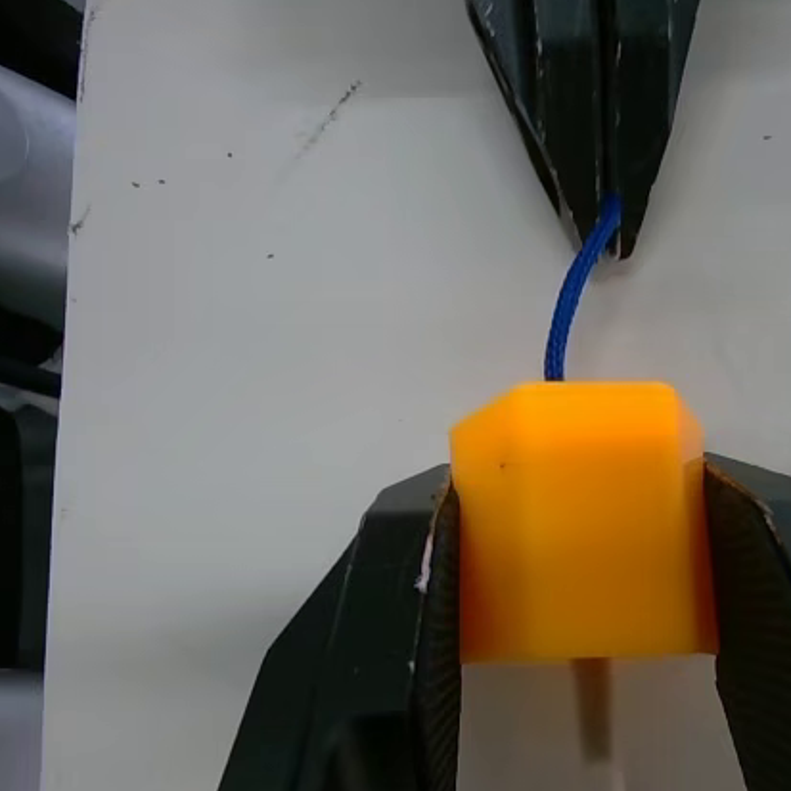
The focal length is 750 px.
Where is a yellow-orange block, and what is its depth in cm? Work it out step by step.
Pixel: (585, 548)
Edge pixels: (574, 383), (588, 655)
Size in pixels = sqrt((588 - 574)^2 + (655 - 383)^2) = 272 px
Physical size ≈ 2.9 cm
Distance from the camera = focal length * physical size / size in pixels = 750 * 2.9 / 272 = 8.0 cm
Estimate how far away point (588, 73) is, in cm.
9.7
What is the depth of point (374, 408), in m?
0.110
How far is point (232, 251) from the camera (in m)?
0.118
